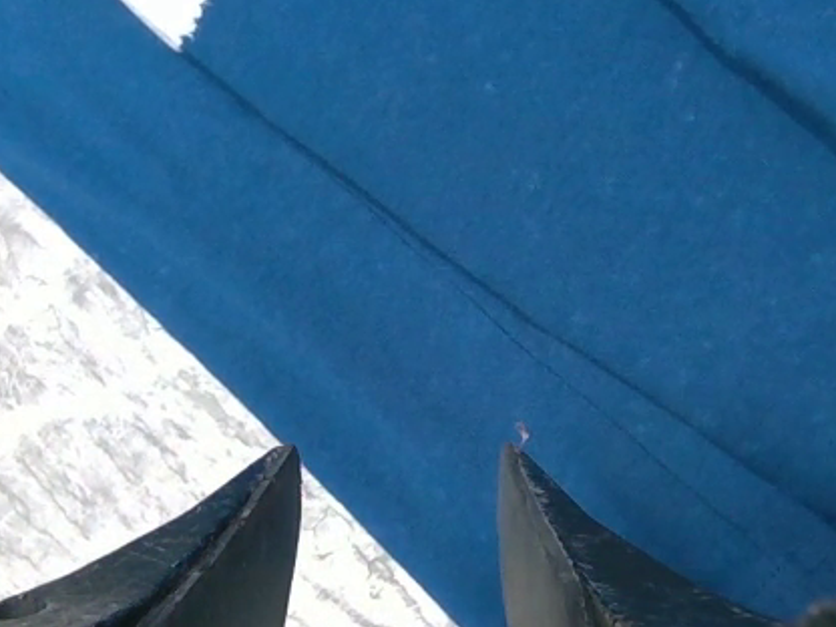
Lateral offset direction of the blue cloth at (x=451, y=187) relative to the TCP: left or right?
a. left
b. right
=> b
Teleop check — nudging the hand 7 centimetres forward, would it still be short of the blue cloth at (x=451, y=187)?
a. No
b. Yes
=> b
